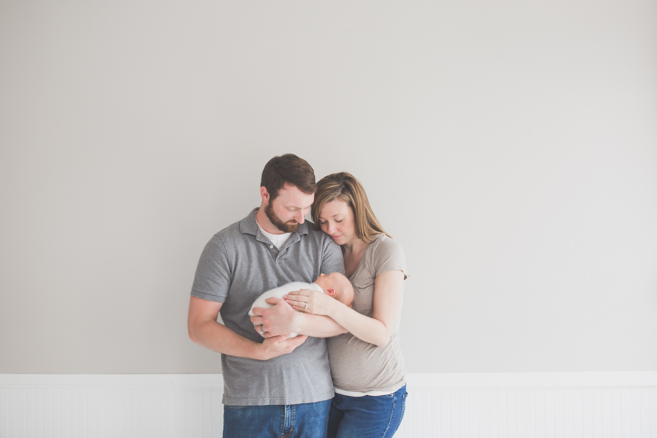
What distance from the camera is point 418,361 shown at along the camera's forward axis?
1.88 metres

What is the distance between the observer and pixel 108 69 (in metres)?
1.89

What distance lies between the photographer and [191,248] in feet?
6.15

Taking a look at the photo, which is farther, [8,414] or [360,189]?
[8,414]

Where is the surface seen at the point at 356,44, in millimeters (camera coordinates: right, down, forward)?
(143, -901, 1892)

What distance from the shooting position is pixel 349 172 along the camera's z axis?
1890 mm

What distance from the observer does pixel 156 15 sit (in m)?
1.89

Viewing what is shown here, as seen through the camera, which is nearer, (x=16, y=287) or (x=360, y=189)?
(x=360, y=189)

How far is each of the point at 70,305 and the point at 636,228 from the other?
2.96 meters

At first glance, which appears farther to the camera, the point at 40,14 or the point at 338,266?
the point at 40,14

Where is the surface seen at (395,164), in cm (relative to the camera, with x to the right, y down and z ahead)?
(35, -28, 189)

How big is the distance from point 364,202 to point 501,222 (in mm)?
815

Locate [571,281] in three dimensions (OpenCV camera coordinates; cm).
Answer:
(126, 32, 190)

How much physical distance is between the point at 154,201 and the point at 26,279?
2.56 ft

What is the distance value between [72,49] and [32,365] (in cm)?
165

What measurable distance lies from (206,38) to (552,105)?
5.98 ft

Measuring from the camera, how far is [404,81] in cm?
189

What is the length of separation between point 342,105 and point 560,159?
117 centimetres

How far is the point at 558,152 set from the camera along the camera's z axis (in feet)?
6.27

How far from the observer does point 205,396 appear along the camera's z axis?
6.03 ft

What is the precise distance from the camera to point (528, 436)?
6.12 feet
